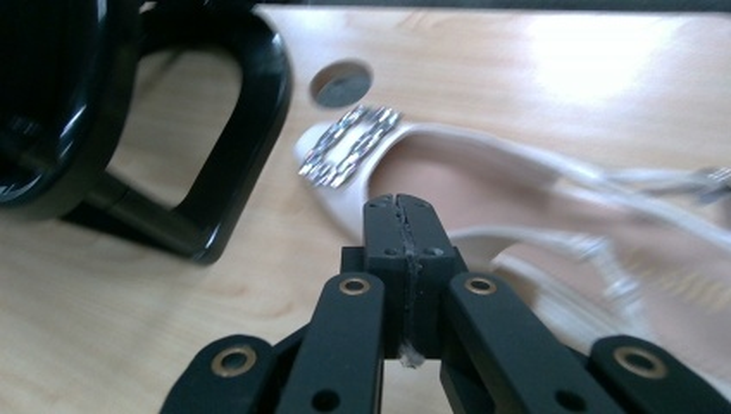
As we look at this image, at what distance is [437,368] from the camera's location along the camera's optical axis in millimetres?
180

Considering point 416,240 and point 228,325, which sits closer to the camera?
point 416,240

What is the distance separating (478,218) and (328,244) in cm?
8.8

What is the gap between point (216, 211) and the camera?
24.0 cm

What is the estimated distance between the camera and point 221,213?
0.784 feet

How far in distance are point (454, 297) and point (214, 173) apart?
224mm

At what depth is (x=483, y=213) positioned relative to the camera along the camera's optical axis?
0.680 feet

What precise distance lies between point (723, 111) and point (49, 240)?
450 mm

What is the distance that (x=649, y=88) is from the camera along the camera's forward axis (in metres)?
0.221

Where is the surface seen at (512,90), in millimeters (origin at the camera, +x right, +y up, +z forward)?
(97, 76, 244)

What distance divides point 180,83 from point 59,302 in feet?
0.647

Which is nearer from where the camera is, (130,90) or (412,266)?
(412,266)

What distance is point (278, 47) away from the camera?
0.305 m

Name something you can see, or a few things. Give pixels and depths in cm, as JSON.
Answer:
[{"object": "silver buckle", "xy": [349, 145], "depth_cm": 20.7}, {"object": "thin strap", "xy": [524, 240], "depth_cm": 18.5}]

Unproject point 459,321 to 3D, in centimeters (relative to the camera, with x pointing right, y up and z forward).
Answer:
(1.7, -2.1, 6.9)

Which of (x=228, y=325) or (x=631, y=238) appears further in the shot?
(x=228, y=325)

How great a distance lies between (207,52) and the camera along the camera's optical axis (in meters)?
0.344

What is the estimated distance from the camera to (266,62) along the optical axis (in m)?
0.300
